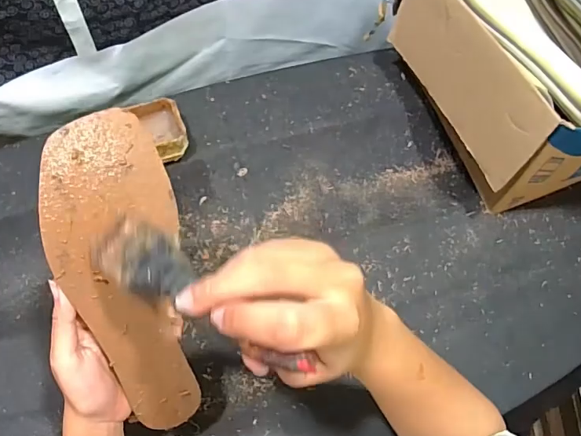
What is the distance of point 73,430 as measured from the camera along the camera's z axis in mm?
292

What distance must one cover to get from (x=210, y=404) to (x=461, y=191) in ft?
1.265

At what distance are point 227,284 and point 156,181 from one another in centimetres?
11.8

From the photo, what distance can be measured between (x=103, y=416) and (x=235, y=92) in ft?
1.337

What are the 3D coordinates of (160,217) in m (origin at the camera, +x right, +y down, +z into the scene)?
(-0.081, 0.000, 0.295)

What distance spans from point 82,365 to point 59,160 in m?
0.133

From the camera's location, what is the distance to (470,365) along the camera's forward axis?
46.8cm

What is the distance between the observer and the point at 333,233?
0.525 metres

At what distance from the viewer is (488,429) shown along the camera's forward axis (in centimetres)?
33.0

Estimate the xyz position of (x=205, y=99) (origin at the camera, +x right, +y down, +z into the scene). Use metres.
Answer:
(-0.097, -0.143, 0.566)

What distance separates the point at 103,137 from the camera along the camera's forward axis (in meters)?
0.282

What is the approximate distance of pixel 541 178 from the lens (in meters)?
0.488

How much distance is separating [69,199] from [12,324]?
26.3 centimetres

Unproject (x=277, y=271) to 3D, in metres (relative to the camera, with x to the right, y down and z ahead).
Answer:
(-0.005, 0.023, 0.210)

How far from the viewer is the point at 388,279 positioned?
0.498m

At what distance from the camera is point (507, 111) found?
1.459 feet

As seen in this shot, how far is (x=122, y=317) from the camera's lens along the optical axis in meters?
0.297
